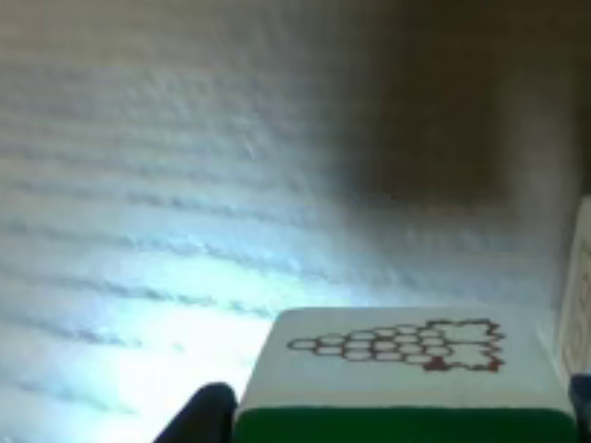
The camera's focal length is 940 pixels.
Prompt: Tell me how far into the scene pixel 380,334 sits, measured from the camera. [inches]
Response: Estimated at 3.9 in.

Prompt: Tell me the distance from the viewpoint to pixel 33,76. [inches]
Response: I'd estimate 6.2 in.

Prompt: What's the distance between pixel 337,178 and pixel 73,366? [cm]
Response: The distance is about 5.5 cm.

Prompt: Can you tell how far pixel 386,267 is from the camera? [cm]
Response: 15.5 cm.

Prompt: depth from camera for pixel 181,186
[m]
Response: Around 0.158 m.

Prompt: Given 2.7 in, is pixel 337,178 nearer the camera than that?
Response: No.

